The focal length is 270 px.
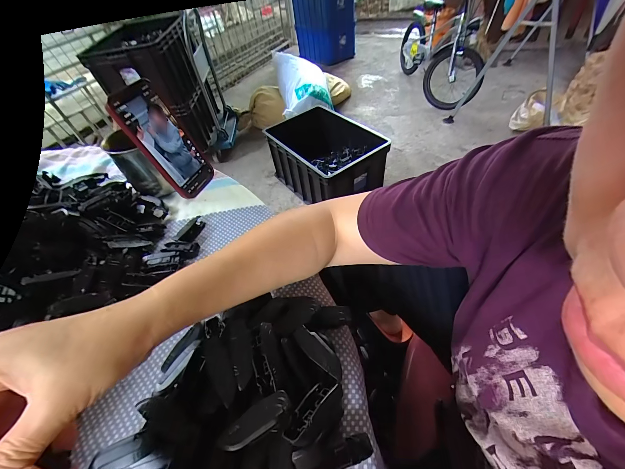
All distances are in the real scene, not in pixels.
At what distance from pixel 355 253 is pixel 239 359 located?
162 mm

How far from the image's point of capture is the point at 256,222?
387 mm

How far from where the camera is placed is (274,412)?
19.2 cm

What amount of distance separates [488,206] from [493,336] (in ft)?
0.39

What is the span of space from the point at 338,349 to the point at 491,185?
0.19m

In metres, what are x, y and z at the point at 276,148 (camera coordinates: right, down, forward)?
(-0.202, -0.478, 1.514)

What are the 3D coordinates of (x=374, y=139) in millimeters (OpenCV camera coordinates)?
(315, -483, 1380)

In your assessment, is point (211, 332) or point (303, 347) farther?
point (211, 332)

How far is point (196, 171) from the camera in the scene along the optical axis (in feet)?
1.45

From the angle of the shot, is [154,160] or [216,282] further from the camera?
[154,160]

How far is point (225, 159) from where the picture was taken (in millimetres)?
2068

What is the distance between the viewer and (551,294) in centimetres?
19.4

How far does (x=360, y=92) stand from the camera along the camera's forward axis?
8.289 ft

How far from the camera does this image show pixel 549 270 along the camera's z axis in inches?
7.60

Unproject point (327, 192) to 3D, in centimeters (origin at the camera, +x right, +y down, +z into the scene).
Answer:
(7.2, -20.3, 131.2)

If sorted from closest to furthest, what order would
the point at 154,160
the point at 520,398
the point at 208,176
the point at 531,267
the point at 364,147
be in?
the point at 531,267 → the point at 520,398 → the point at 154,160 → the point at 208,176 → the point at 364,147

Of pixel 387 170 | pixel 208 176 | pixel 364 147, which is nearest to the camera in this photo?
pixel 208 176

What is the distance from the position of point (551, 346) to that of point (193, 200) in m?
0.46

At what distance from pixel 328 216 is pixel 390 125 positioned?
208.2 cm

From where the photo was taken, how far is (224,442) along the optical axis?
18.5 centimetres

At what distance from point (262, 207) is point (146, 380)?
9.73 inches

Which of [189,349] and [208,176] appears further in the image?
[208,176]

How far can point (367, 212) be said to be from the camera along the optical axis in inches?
10.98
